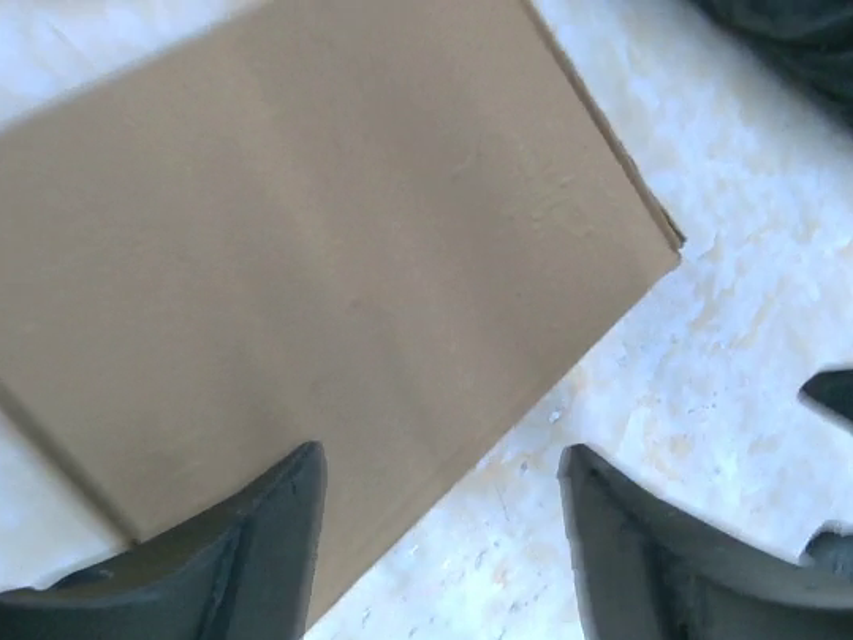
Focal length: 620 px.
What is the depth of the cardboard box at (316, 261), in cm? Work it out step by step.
True span: about 18.1 cm
Edge pixels: (132, 71), (492, 441)
Apparent span = sqrt((492 - 132)^2 + (441 - 71)^2) = 516 px
Depth = focal length * true span / apparent span = 620 * 18.1 / 516 = 21.7 cm
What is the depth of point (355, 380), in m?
0.225
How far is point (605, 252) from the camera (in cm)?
27.8
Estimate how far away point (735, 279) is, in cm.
40.1
